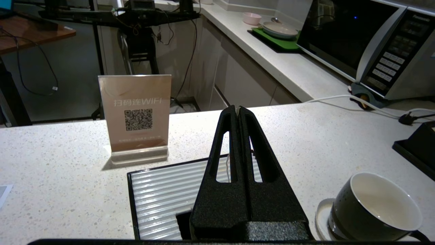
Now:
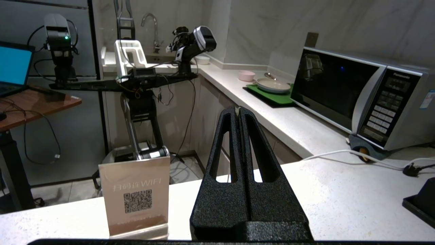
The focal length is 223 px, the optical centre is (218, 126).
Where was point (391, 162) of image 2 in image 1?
[389, 111]
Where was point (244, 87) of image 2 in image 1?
[248, 30]
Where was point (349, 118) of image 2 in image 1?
[354, 68]
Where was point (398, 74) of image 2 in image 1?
[418, 16]
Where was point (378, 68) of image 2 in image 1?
[397, 9]
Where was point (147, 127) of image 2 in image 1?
[146, 69]
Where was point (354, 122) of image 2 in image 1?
[359, 70]
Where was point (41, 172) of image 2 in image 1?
[40, 109]
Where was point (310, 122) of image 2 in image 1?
[314, 69]
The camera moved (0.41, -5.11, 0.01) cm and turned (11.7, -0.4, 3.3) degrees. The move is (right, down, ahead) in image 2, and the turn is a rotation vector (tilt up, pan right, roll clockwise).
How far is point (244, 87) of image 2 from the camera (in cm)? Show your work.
Match in image 1: (248, 30)
Lens distortion: small
Corrected for the turn = (248, 30) rotated by (-11.7, 0.4, -3.3) degrees = (244, 79)
Disparity in y = 79 − 87 = -8 px, too small to triangulate
Depth ≈ 127.6 cm
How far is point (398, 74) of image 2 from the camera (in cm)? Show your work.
Match in image 1: (418, 16)
Lens distortion: small
Corrected for the turn = (418, 16) rotated by (-11.7, 0.4, -3.3) degrees = (400, 57)
Disparity in y = 57 − 74 = -17 px
Pixels from centre = 57 − 126 = -69 px
Depth = (focal length × move down − pixels from centre × move ahead) ÷ disparity = (223 × (-5.11) − (-69) × 0.01) ÷ (-17) = (-1139.53 − (-0.69)) ÷ (-17) = -1138.84 ÷ (-17) = 67.0 cm
